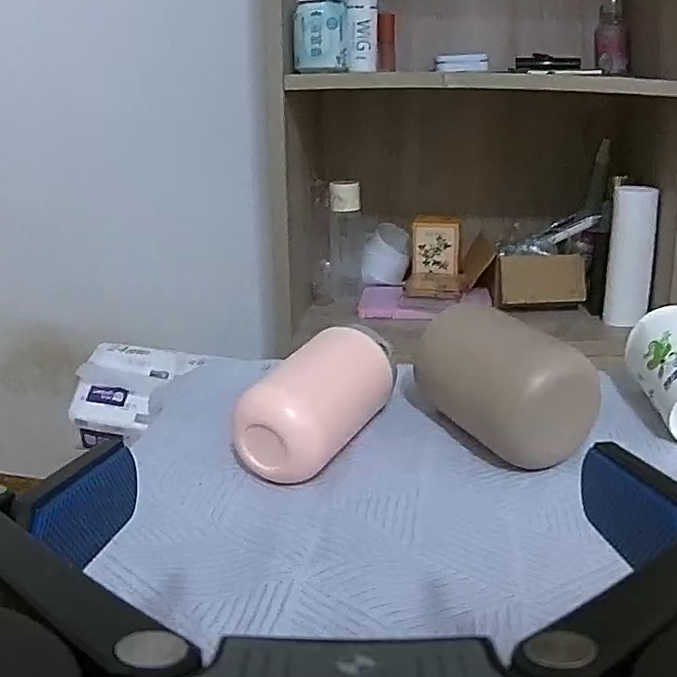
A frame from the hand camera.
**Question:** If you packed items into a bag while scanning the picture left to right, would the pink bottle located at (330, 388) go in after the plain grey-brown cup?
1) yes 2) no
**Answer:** 2) no

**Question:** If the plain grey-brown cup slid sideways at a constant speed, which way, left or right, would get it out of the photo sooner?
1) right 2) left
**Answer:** 1) right

